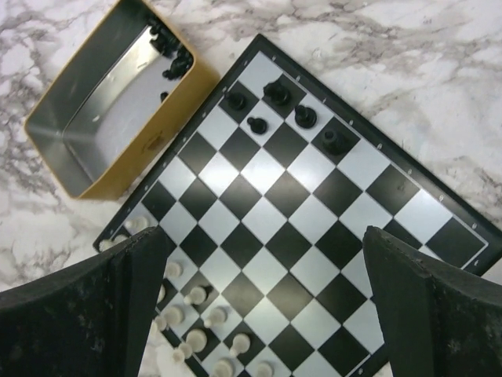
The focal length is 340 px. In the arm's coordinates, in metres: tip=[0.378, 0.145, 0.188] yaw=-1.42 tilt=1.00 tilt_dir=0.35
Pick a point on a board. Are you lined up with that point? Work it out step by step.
Board: pixel (265, 202)
Spot straight below the gripper: (323, 229)
Gap right in the picture ≈ -0.053 m
Gap up in the picture ≈ 0.024 m
Picture right, in the arm's axes = (cos(yaw), sin(yaw)) = (cos(-1.42), sin(-1.42)) = (0.150, -0.989)
Picture up, in the arm's axes = (-sin(yaw), cos(yaw)) = (0.989, 0.150)
Move = gap right * picture right + gap up * picture up = -0.053 * (0.150, -0.989) + 0.024 * (0.989, 0.150) = (0.016, 0.056) m
Target = tip + move = (0.378, 0.145) + (0.016, 0.056) = (0.394, 0.201) m
Length of the move = sqrt(0.016^2 + 0.056^2) = 0.058 m
Lined up (within 0.02 m)? 0.058 >= 0.02, so no
